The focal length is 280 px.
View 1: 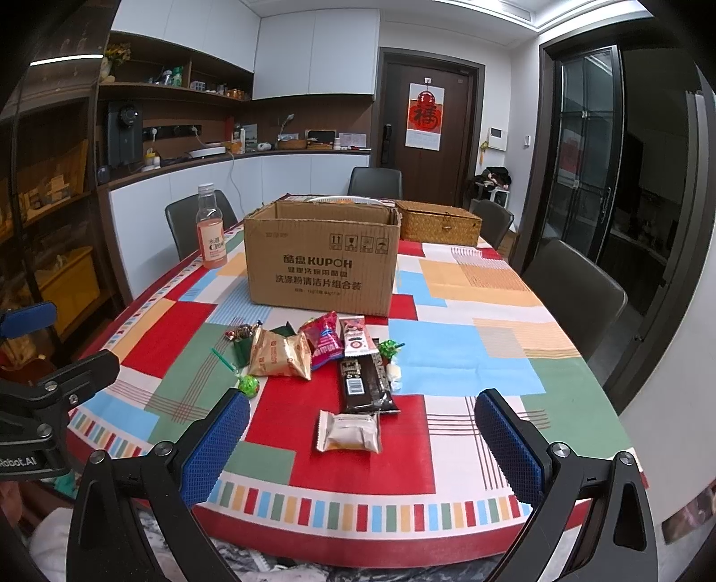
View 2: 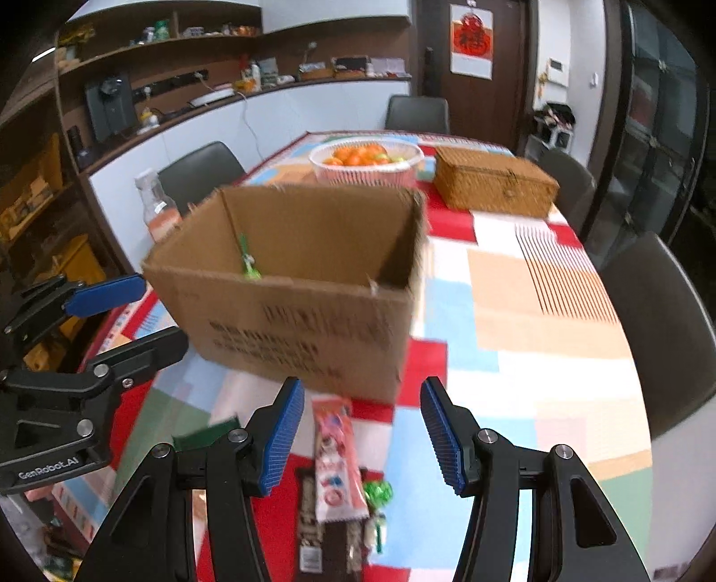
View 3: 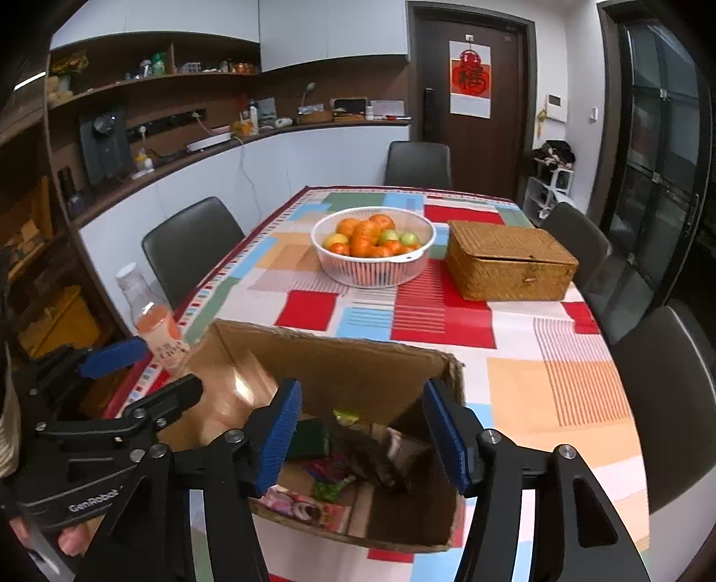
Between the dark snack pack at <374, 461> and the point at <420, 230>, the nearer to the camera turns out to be the dark snack pack at <374, 461>.
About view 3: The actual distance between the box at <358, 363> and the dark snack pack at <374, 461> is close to 0.106 m.
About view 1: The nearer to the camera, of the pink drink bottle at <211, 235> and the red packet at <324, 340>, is the red packet.
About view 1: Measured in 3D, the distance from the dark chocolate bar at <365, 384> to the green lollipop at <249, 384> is 0.132 m.
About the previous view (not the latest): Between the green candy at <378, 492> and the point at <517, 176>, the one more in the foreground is the green candy at <378, 492>.
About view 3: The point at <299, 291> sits 0.523 m from the camera.
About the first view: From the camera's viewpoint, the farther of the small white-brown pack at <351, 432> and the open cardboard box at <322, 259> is the open cardboard box.
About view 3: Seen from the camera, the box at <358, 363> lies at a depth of 0.233 m.
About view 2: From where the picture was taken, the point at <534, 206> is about 0.469 m away.
